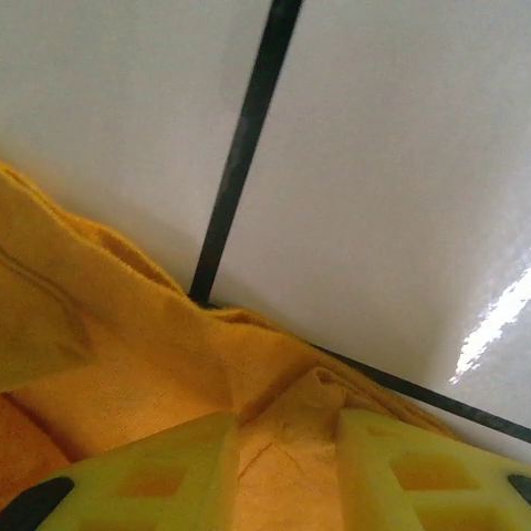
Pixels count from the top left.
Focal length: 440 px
end effector tip to the orange cloth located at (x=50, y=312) distance ... 2 inches.
